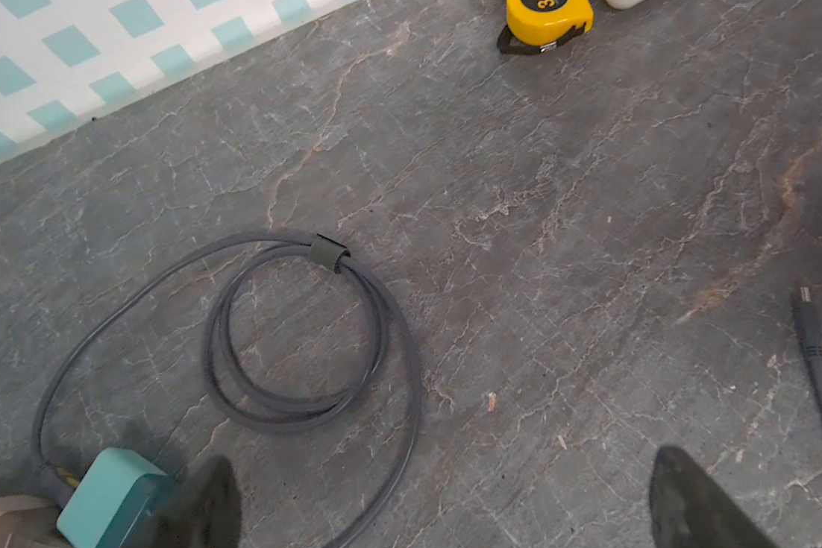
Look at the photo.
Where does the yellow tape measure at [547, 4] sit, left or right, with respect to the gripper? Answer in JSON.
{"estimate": "right"}
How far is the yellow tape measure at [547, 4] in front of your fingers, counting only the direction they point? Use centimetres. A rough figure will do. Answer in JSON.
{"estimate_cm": 31}
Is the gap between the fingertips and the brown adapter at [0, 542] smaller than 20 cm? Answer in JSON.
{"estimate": false}
